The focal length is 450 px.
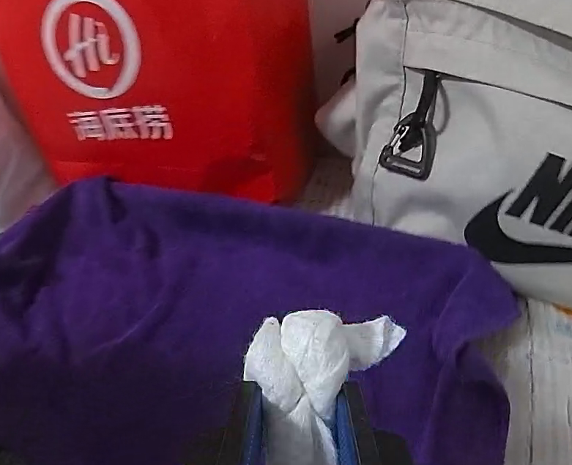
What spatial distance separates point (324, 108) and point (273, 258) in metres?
0.113

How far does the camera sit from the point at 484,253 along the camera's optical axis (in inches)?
9.82

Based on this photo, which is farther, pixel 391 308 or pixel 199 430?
pixel 391 308

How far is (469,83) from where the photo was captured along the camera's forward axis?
229 mm

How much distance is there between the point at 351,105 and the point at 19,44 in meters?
0.258

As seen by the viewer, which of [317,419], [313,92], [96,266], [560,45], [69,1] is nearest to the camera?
[317,419]

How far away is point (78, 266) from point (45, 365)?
3.67 inches

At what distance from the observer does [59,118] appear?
328 millimetres

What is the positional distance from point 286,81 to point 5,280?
0.255m

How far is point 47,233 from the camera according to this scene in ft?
1.101

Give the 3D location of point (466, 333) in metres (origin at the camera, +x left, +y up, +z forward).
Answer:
(-0.090, -0.049, 0.209)

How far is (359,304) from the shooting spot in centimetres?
26.9

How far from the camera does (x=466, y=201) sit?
0.797 ft

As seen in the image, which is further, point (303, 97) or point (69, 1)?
point (303, 97)

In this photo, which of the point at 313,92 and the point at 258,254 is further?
the point at 313,92

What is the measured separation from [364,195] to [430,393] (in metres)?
0.135

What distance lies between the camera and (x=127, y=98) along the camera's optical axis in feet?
0.957

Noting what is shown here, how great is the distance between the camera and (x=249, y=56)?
25.4cm

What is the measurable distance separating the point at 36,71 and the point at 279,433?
0.325 m

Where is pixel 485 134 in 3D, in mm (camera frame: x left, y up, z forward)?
(-109, 56, 228)

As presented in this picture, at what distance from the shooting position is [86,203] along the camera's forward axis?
34.7cm

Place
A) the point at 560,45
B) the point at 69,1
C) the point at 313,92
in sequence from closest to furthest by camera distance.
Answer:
the point at 560,45 < the point at 69,1 < the point at 313,92

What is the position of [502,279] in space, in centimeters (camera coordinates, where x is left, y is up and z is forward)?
(-12.4, -2.5, 23.8)
